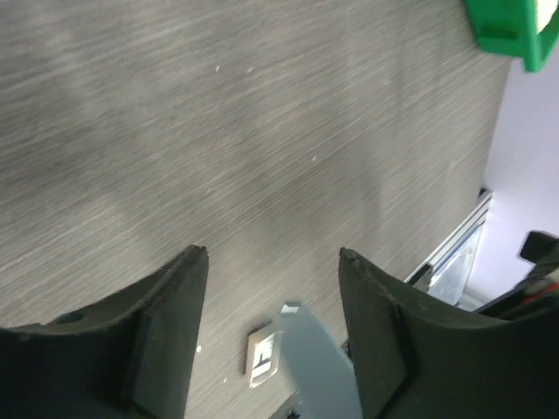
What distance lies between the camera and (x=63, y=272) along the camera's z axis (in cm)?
17.5

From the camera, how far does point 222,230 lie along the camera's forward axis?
0.768ft

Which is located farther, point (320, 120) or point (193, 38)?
point (320, 120)

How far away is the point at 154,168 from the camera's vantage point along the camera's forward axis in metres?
0.185

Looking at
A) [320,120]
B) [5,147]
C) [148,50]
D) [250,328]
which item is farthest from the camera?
[250,328]

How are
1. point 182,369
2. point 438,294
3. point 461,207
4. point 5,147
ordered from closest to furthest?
point 182,369 → point 5,147 → point 461,207 → point 438,294

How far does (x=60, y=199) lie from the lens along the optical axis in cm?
16.0

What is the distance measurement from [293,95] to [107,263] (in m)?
0.154

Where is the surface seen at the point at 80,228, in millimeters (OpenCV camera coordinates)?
(-101, 9, 171)

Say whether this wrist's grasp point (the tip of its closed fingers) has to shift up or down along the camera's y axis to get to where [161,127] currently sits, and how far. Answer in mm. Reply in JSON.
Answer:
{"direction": "up", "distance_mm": 62}

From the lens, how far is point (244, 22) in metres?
0.185

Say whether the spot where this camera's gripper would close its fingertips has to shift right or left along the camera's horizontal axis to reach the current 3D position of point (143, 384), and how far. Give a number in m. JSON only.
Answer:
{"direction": "left", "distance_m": 0.027}

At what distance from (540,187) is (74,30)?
26.64 inches

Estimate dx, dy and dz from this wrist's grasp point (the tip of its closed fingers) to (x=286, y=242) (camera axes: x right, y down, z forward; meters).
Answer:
(0.008, 0.008, 0.137)

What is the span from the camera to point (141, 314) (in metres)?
0.075

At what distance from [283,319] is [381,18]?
10.46 inches

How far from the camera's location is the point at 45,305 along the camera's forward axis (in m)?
0.175

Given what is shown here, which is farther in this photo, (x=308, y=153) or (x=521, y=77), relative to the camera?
(x=521, y=77)

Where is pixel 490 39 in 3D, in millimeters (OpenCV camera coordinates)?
(211, -173, 341)

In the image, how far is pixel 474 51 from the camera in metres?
0.373

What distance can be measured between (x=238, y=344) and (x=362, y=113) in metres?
0.225

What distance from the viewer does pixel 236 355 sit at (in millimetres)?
305

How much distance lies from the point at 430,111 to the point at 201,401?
36.0 centimetres

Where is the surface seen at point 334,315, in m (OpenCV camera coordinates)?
(0.065, 0.124, 0.406)

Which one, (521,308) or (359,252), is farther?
(359,252)

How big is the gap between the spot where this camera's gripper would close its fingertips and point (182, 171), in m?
0.082

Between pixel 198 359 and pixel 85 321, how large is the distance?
22.9 centimetres
